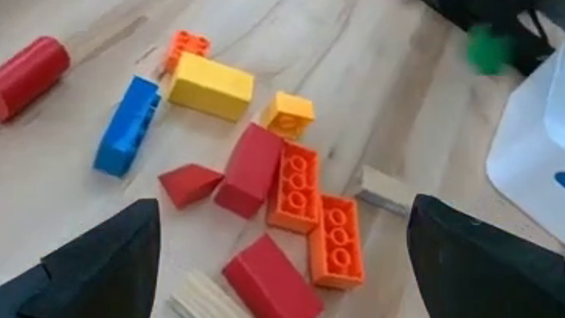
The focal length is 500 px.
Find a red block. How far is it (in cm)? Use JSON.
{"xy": [278, 295], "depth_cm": 31.1}
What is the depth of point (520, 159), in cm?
46.5
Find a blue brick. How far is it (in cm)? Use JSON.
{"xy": [126, 131], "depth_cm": 33.1}
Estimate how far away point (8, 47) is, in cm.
37.0
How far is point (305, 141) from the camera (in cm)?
43.3
